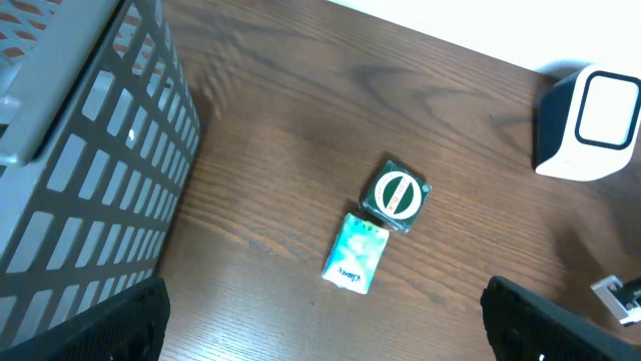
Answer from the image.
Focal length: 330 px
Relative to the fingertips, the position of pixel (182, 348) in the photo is lower.
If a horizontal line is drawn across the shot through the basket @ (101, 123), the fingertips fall below it.
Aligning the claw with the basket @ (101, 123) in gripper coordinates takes 11.3 cm left and 2.6 cm up.
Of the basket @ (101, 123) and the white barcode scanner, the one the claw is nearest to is the basket.
